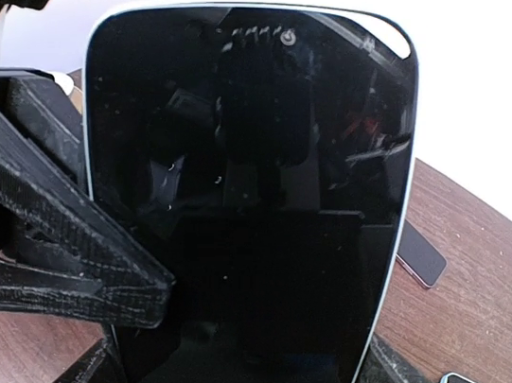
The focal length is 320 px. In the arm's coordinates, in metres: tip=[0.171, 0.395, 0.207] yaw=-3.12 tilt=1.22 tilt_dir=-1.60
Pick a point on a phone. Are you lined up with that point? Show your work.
Phone: pixel (419, 256)
Going straight down, the gripper lands at: (239, 355)
Error right in the image ~ 0.280 m
Error up in the image ~ 0.176 m
Image right, in the arm's axes = (cos(yaw), sin(yaw)) = (cos(-3.12), sin(-3.12)) = (-1.000, -0.022)
Image up, in the arm's axes = (-sin(yaw), cos(yaw)) = (0.022, -1.000)
Move = error right * image right + error up * image up = 0.280 * (-1.000, -0.022) + 0.176 * (0.022, -1.000) = (-0.276, -0.182) m
Target = tip + move = (0.171, 0.395) + (-0.276, -0.182) = (-0.105, 0.213) m
Distance to move = sqrt((-0.276)**2 + (-0.182)**2) = 0.331 m
Lined up (within 0.02 m)? 0.331 >= 0.02, so no
